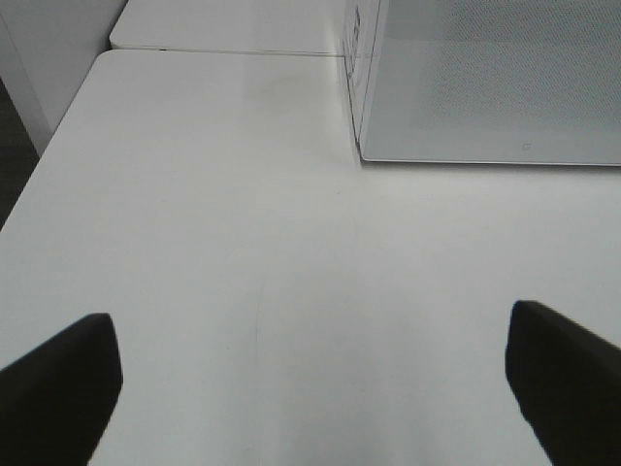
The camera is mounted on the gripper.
Find which of the surface at (x=566, y=411) and the surface at (x=416, y=320) lies farther from the camera.
Answer:
the surface at (x=416, y=320)
Report the depth value at the surface at (x=81, y=137). In centimetres, please.
Answer:
56.8cm
Identify whichever of the surface at (x=240, y=78) and the surface at (x=203, y=366) lies farther from the camera.
Answer:
the surface at (x=240, y=78)
How far back from the lens is the surface at (x=572, y=138)? In centimetres, please.
Answer:
51.9cm
The surface at (x=240, y=78) and the surface at (x=203, y=366): distance? In centimetres, please.
Answer:
41.8cm
If you measured straight from the surface at (x=572, y=138) to the surface at (x=493, y=111) with a ruler, what would you get? In centimetres, please.
Answer:
10.1cm
Say the depth of the surface at (x=493, y=111). In centimetres, please.
Answer:
49.3cm
How far is the surface at (x=566, y=411) from the surface at (x=416, y=320)? In centimetres, please.
Answer:
32.6cm
